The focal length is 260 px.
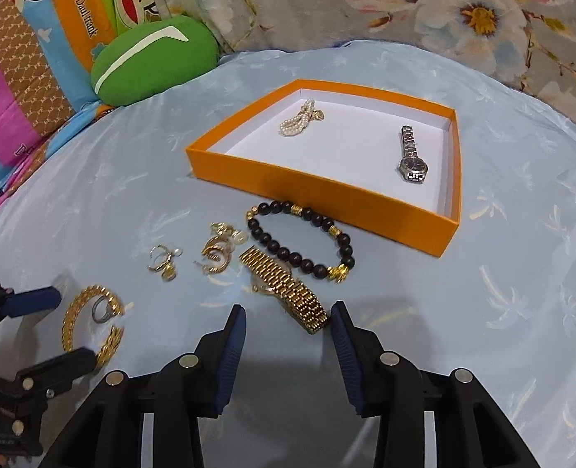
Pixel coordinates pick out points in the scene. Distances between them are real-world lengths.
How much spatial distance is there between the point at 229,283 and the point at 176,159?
0.574ft

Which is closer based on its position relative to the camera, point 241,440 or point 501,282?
point 241,440

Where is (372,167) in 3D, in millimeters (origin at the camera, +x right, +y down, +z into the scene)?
(71, -57, 205)

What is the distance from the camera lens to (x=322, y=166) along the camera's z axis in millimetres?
211

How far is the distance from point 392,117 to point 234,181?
0.206 metres

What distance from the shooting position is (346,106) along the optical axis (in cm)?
29.4

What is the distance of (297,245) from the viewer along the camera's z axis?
15.8 cm

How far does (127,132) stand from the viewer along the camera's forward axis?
34.7 centimetres

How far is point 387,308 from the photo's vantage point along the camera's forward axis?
0.124 meters

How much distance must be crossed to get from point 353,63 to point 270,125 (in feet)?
0.812

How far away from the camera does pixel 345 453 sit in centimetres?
7.8

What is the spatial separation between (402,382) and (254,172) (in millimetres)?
152

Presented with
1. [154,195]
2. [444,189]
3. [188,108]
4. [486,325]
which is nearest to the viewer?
[486,325]

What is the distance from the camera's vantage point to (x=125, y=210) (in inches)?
7.96

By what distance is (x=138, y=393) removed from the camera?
6.1cm

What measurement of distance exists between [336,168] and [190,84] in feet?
1.460

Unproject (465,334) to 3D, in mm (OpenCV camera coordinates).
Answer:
(97, 53, 107)

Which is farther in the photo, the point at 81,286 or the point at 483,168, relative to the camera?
the point at 483,168

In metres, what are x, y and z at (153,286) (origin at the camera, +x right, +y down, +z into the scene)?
(-0.086, 0.032, 0.146)

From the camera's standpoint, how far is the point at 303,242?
15.8 centimetres

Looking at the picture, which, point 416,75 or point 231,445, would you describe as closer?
point 231,445

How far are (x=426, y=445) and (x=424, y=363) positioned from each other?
0.043m

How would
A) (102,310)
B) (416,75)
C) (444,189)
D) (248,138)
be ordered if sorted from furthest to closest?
(416,75)
(248,138)
(444,189)
(102,310)
